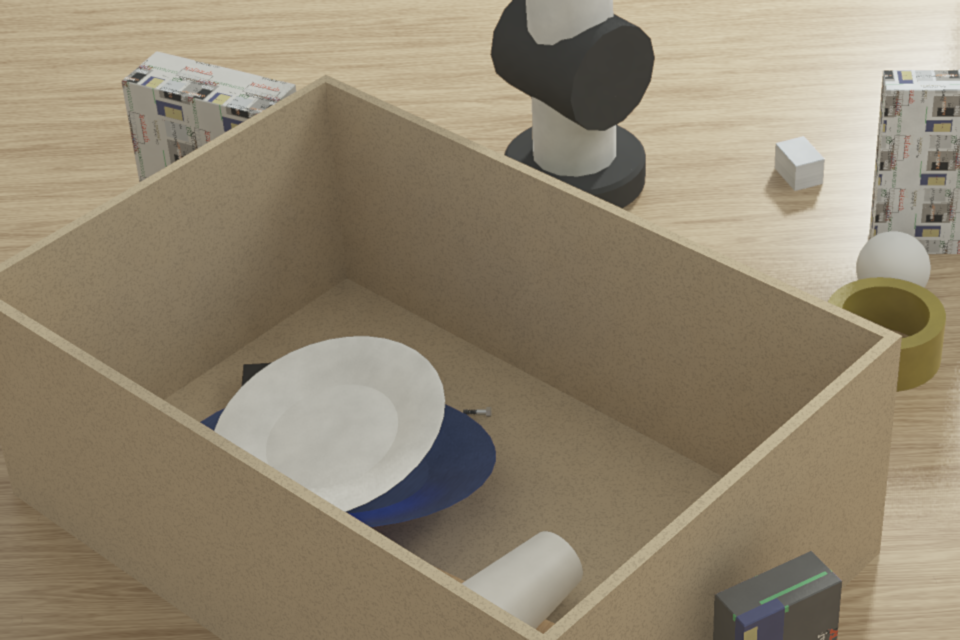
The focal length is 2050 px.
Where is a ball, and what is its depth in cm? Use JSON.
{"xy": [894, 258], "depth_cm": 184.0}
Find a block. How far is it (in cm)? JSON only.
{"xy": [799, 163], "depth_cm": 201.9}
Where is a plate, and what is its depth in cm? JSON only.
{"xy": [340, 416], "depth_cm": 164.5}
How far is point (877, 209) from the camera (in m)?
1.914
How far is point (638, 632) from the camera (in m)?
1.360
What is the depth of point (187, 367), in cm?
182.7
